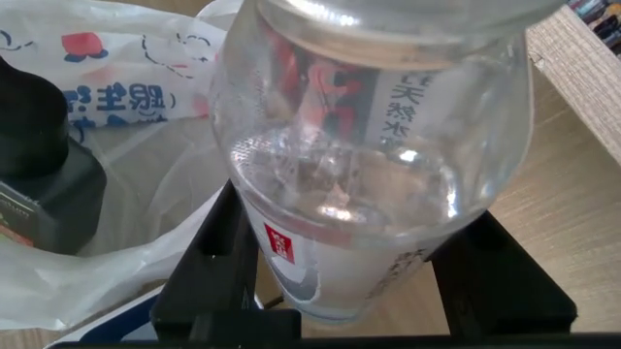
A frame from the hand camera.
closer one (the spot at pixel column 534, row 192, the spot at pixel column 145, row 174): The spot at pixel column 534, row 192
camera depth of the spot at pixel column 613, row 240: 199 millimeters
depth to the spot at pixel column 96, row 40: 236 millimeters
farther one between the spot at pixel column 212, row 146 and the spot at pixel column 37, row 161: The spot at pixel column 212, row 146
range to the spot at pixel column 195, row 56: 290 millimeters
